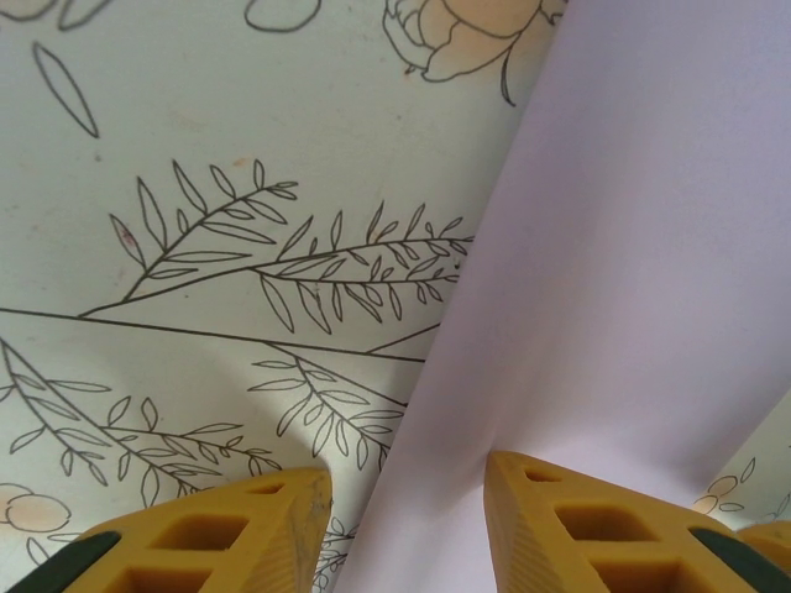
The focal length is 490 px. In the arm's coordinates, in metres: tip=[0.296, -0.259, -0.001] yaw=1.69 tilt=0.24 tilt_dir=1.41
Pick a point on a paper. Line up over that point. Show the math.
Paper: at (613, 342)
Where the gripper would land: (400, 477)
Gap right in the image ≈ 0.041 m
Gap up in the image ≈ 0.024 m
Image right, in the arm's axes = (cos(yaw), sin(yaw)) = (cos(1.69), sin(1.69)) = (-0.119, 0.993)
Image up, in the arm's axes = (-sin(yaw), cos(yaw)) = (-0.993, -0.119)
Move = gap right × image right + gap up × image up = 0.041 × (-0.119, 0.993) + 0.024 × (-0.993, -0.119) = (-0.029, 0.038) m
Goal = tip + move = (0.296, -0.259) + (-0.029, 0.038) = (0.267, -0.221) m
Distance to move = √((-0.029)² + 0.038²) = 0.048 m
Already lined up (within 0.02 m)? 0.048 ≥ 0.02, so no
